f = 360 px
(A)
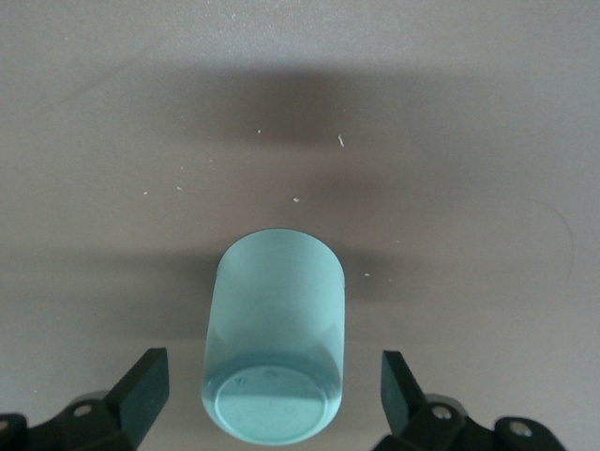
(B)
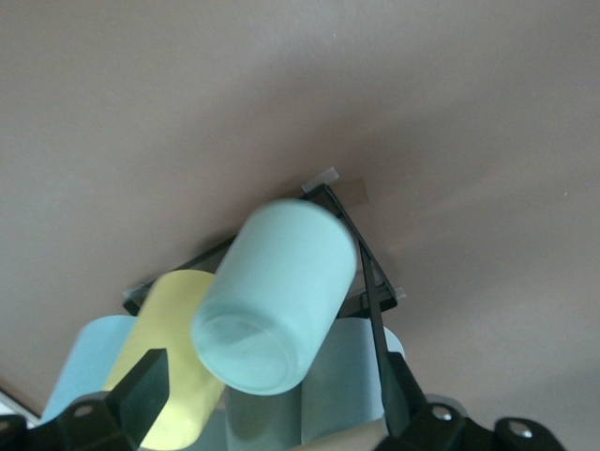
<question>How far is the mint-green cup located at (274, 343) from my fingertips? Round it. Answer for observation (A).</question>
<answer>Approximately 4 cm</answer>
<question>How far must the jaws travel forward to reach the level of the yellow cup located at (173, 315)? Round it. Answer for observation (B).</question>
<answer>Approximately 4 cm</answer>
